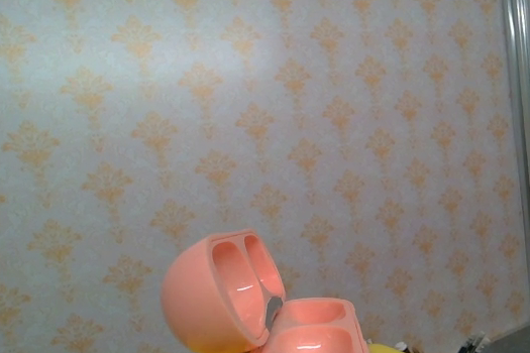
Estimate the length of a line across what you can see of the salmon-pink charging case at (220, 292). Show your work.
Real span ≈ 2.0 cm
Edge pixels: (199, 242), (246, 351)
Span in pixels = √((246 - 199)² + (351 - 242)²) = 119 px
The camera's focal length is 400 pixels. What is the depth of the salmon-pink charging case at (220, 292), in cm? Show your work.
Depth = focal length · real span / span in pixels = 400 · 2.0 / 119 = 6.7 cm
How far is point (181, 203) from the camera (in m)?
0.56
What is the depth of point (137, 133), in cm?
52.9
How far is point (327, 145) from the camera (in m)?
0.64
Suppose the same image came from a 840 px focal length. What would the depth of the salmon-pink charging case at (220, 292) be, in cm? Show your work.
Depth = focal length · real span / span in pixels = 840 · 2.0 / 119 = 14.1 cm
